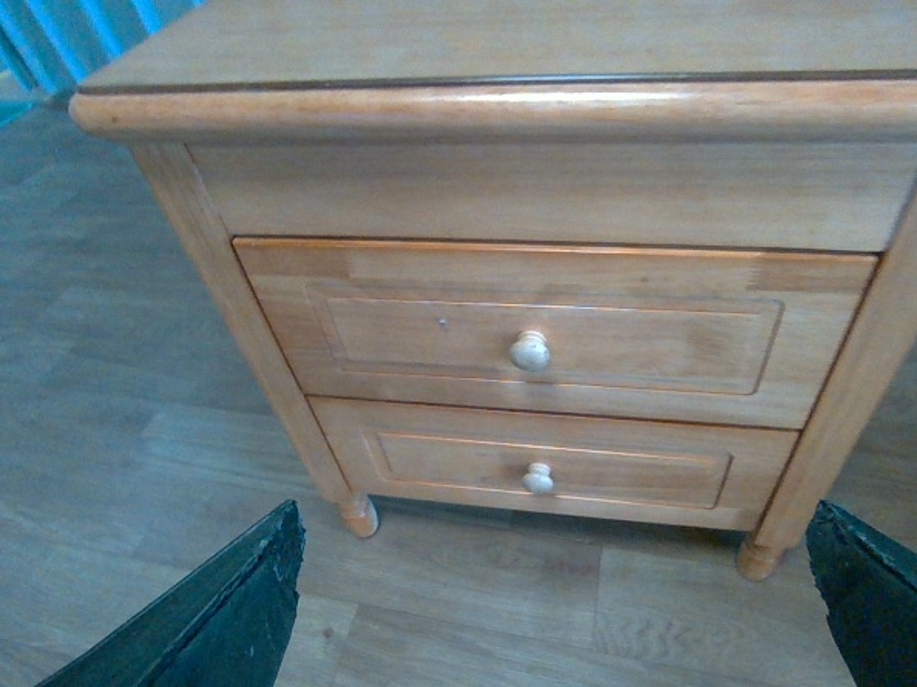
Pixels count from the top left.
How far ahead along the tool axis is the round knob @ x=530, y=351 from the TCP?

The round knob @ x=530, y=351 is 25.9 centimetres ahead.

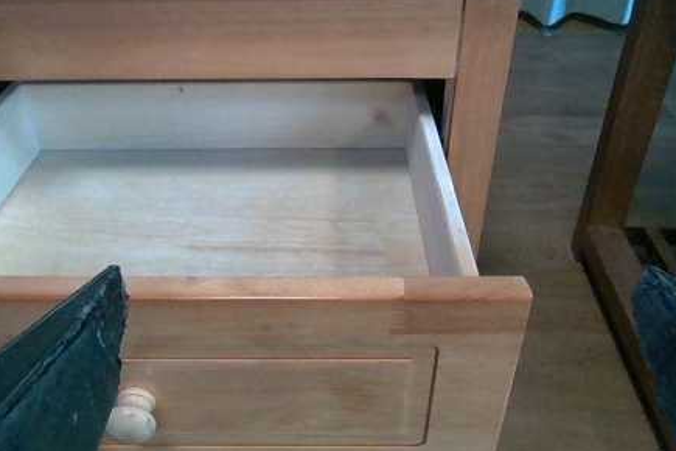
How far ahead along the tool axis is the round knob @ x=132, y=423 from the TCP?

The round knob @ x=132, y=423 is 10.7 centimetres ahead.

